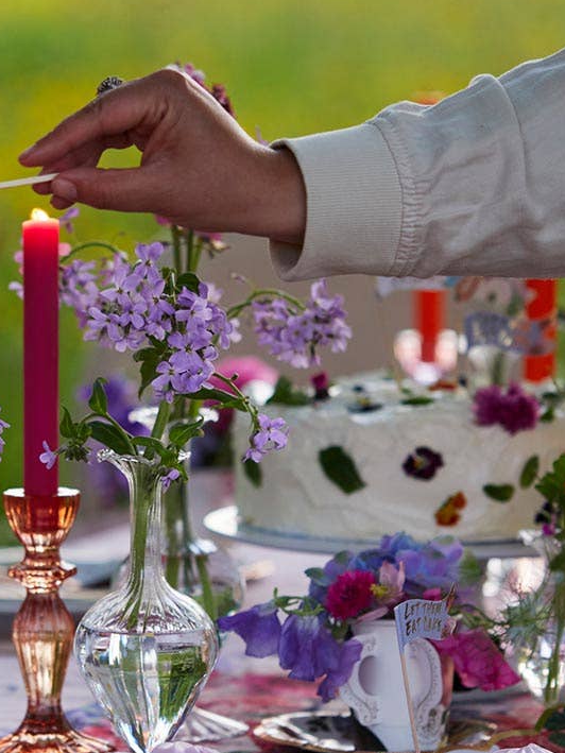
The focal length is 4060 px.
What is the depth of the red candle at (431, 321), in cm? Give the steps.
Opposite edges: (429, 288), (429, 364)
Actual size: about 7.3 cm
Size in the image = 364 - 288 = 76 px
Depth = focal length * actual size / size in the image = 4060 * 7.3 / 76 = 390.0 cm
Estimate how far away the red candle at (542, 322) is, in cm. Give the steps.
Opposite edges: (541, 279), (539, 384)
Actual size: about 8.0 cm
Size in the image = sqrt((541 - 539)^2 + (384 - 279)^2) = 105 px
Depth = focal length * actual size / size in the image = 4060 * 8.0 / 105 = 309.3 cm
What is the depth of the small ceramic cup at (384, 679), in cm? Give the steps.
Opposite edges: (393, 621), (394, 752)
Actual size: about 8.4 cm
Size in the image = sqrt((394 - 393)^2 + (752 - 621)^2) = 131 px
Depth = focal length * actual size / size in the image = 4060 * 8.4 / 131 = 260.3 cm
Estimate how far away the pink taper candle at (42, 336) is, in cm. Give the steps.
Opposite edges: (40, 211), (40, 495)
Actual size: about 17.5 cm
Size in the image = 495 - 211 = 284 px
Depth = focal length * actual size / size in the image = 4060 * 17.5 / 284 = 250.2 cm
